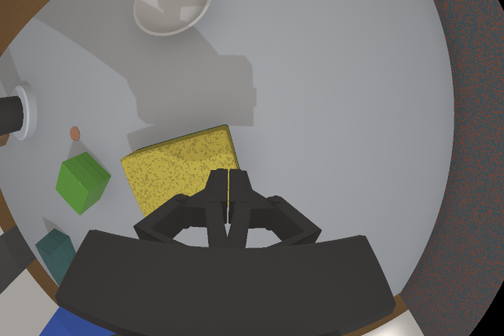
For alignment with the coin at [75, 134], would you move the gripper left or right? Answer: I'd say left.
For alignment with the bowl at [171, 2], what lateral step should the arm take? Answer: Roughly 5.9 cm to the left.
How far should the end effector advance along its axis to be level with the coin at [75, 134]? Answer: 8.1 cm from the fingertips.
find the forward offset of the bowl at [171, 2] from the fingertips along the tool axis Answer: Still 11.0 cm.
